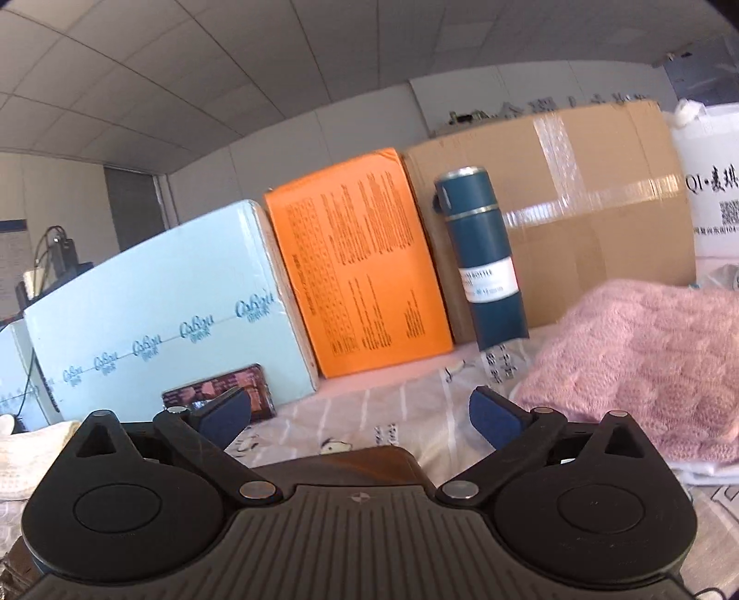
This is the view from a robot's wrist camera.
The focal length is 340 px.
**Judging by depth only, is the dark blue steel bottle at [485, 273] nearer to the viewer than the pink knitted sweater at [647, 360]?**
Nope.

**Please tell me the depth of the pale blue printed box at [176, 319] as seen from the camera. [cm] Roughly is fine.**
42cm.

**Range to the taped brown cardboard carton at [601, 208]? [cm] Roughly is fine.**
36cm.

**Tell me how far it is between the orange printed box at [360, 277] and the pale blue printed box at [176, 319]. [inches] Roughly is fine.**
10in.

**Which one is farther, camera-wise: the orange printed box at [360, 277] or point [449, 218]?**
The orange printed box at [360, 277].

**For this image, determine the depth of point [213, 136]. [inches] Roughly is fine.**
135in.

